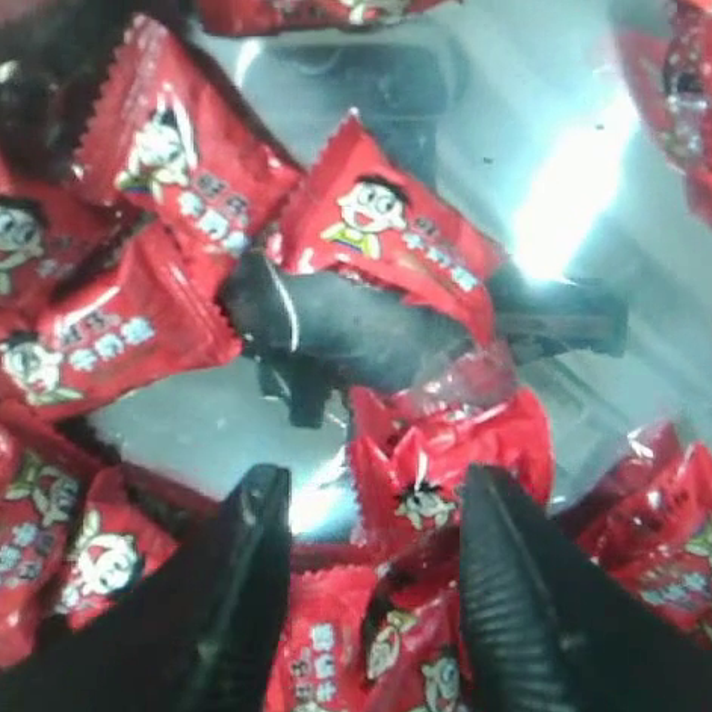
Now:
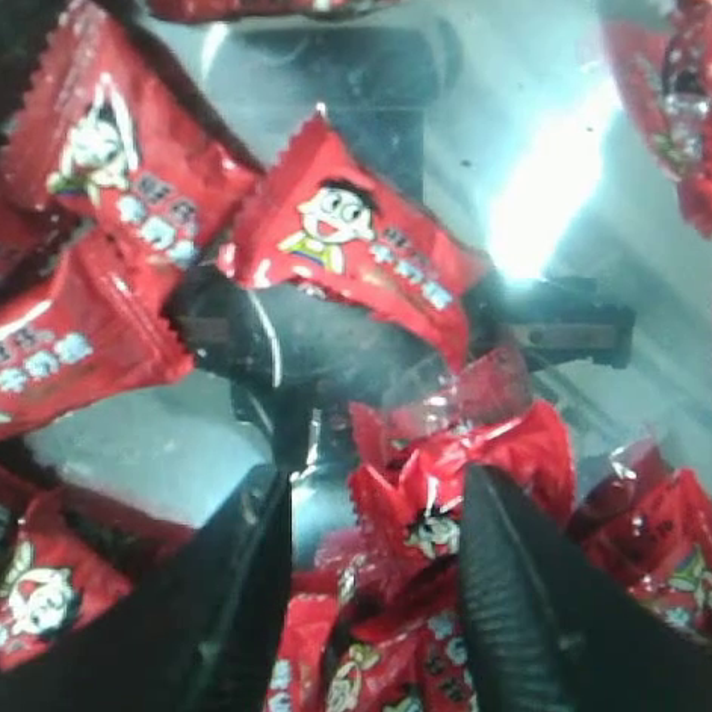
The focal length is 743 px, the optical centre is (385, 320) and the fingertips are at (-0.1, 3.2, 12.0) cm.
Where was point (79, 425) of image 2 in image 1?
[139, 404]
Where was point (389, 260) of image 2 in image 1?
[420, 247]
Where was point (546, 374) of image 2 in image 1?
[547, 363]
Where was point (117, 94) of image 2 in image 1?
[177, 101]
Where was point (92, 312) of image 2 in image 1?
[153, 298]
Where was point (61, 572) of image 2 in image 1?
[125, 538]
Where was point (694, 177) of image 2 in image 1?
[698, 170]
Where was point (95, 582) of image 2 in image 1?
[156, 548]
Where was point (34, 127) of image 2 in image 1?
[103, 132]
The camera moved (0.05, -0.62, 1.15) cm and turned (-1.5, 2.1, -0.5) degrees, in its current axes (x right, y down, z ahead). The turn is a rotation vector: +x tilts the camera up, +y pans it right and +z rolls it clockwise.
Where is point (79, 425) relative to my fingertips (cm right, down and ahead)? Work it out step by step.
In image 1: (139, 404)
Lens distortion: small
Corrected for the turn = (139, 404) rotated by (1.5, -2.1, 0.5) degrees = (108, 383)
Parallax in y = 383 - 425 = -42 px
Pixels from centre = 383 - 320 = 63 px
Depth = (focal length * move down - pixels from centre * move ahead) / parallax = (743 * (-0.62) - 63 * 1.15) / (-42) = (-460.66 - 72.45) / (-42) = -533.11 / (-42) = 12.7 cm
Right of the camera = (x - centre x) * depth / focal length = (79 - 385) * 12.7 / 743 = -5.2 cm
Down from the camera = (y - centre y) * depth / focal length = (425 - 320) * 12.7 / 743 = 1.8 cm
From the fingertips = (right, down, depth) - fingertips = (-5.2, 1.8, 12.7) - (-0.1, 3.2, 12.0) = (-5.1, -1.4, 0.7) cm
Between the fingers? no
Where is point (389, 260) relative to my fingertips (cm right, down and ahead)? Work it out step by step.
In image 1: (420, 247)
Lens distortion: small
Corrected for the turn = (420, 247) rotated by (1.5, -2.1, 0.5) degrees = (394, 228)
Parallax in y = 228 - 260 = -32 px
Pixels from centre = 228 - 320 = -92 px
Depth = (focal length * move down - pixels from centre * move ahead) / parallax = (743 * (-0.62) - (-92) * 1.15) / (-32) = (-460.66 - (-105.8)) / (-32) = -354.86 / (-32) = 11.1 cm
Right of the camera = (x - centre x) * depth / focal length = (389 - 385) * 11.1 / 743 = 0.1 cm
Down from the camera = (y - centre y) * depth / focal length = (260 - 320) * 11.1 / 743 = -0.9 cm
From the fingertips = (right, down, depth) - fingertips = (0.1, -0.9, 11.1) - (-0.1, 3.2, 12.0) = (0.2, -4.1, -0.9) cm
Between the fingers? no
